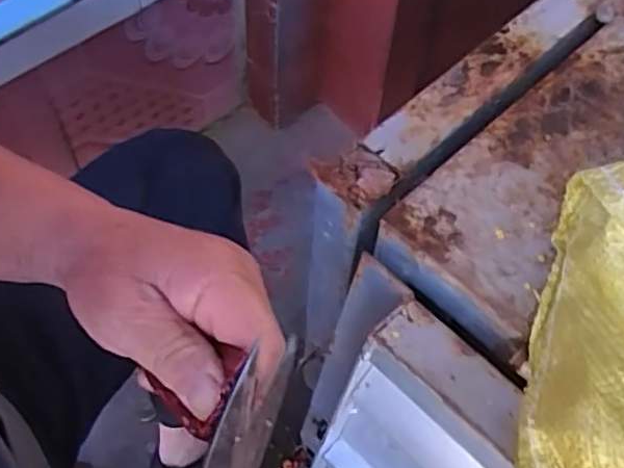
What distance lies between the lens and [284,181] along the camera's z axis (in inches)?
43.22

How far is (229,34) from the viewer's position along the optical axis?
1030mm

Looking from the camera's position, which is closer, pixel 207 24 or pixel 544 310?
pixel 544 310

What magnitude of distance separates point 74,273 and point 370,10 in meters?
0.806

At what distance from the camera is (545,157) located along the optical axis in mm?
429

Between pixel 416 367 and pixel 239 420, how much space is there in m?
0.132

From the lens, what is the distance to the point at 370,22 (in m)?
1.019

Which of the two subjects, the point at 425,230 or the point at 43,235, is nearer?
the point at 43,235

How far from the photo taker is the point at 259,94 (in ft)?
3.613

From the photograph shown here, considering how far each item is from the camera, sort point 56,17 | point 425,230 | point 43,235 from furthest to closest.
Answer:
point 56,17 → point 425,230 → point 43,235

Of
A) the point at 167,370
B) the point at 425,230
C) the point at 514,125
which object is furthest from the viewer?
the point at 514,125

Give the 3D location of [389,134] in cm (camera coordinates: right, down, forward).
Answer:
(4.9, -6.3, 45.0)

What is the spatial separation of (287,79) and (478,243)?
0.746m

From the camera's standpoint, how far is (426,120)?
0.456m

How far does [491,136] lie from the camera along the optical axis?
1.424 ft

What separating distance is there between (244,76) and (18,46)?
0.419 metres

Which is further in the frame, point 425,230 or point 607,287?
point 425,230

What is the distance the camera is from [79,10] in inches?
30.40

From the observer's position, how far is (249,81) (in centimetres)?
109.9

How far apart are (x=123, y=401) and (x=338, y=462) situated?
0.451 metres

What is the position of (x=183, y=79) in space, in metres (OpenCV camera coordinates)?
(-0.191, -0.229, 1.033)

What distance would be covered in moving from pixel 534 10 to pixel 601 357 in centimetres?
29.7

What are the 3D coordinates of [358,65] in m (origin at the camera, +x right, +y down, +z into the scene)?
(0.069, -0.256, 1.075)
